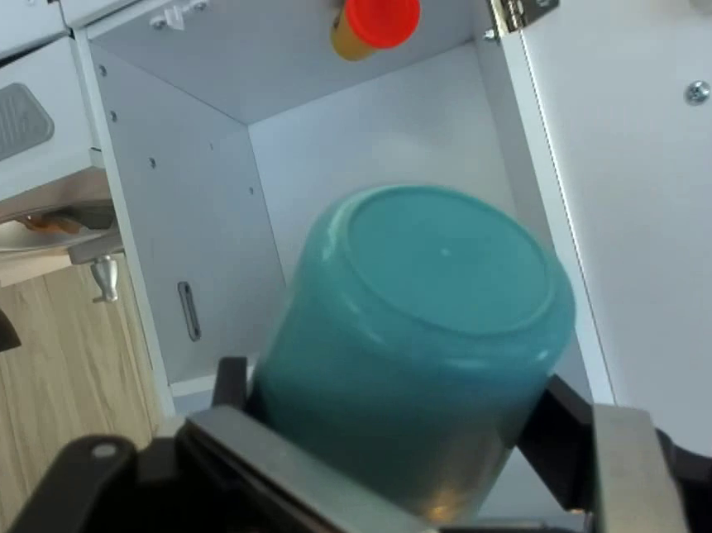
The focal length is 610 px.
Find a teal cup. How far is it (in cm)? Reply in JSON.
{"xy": [403, 368], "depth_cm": 11.4}
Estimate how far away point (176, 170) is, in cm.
47.6
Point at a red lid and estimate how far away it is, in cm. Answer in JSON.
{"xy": [389, 30], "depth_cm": 40.8}
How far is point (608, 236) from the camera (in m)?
0.293
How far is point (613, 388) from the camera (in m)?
0.306
